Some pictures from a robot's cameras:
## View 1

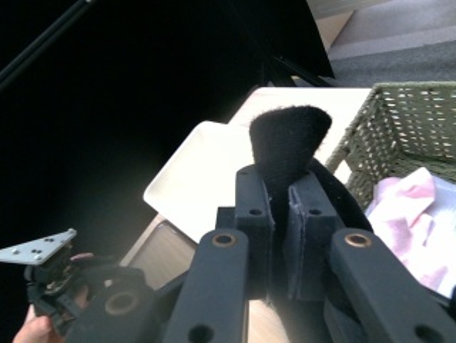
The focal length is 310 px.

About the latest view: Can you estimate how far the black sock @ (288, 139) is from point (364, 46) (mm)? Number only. 1888
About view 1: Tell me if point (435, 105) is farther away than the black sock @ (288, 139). Yes.
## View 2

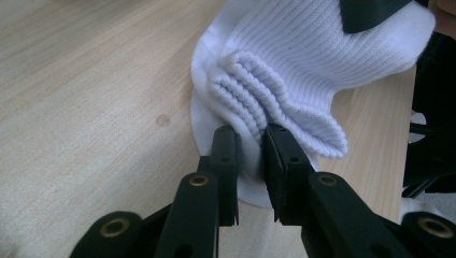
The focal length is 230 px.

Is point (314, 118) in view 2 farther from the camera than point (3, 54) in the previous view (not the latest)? No.
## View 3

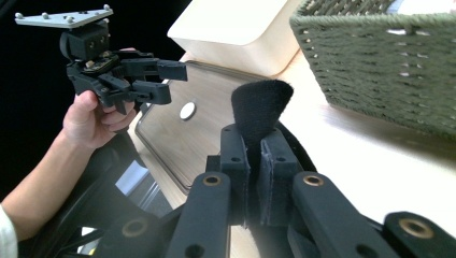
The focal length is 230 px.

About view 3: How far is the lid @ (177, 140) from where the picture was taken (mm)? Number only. 406
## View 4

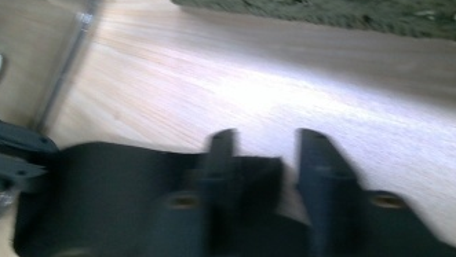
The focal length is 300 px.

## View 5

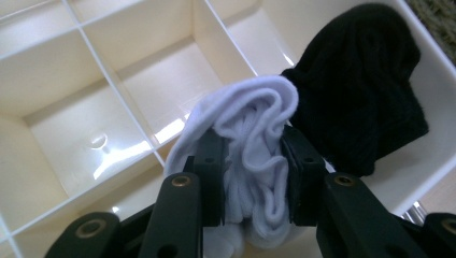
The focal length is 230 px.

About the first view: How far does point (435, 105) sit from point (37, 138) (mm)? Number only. 1301
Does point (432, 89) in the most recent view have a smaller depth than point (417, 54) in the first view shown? Yes.
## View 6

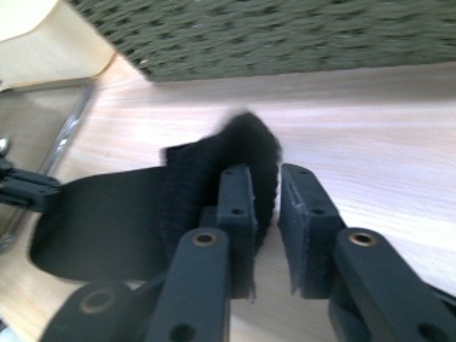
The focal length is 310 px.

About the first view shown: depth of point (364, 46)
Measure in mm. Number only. 1688
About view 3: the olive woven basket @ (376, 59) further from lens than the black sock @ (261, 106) Yes.
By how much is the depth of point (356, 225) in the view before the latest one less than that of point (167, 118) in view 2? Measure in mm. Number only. 57
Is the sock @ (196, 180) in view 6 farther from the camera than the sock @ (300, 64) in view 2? Yes.
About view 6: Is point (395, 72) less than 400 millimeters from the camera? Yes.
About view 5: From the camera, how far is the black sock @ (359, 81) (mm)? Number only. 93
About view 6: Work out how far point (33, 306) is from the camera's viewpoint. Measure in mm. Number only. 237
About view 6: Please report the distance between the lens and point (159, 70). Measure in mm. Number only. 264
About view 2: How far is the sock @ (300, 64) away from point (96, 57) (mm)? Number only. 88
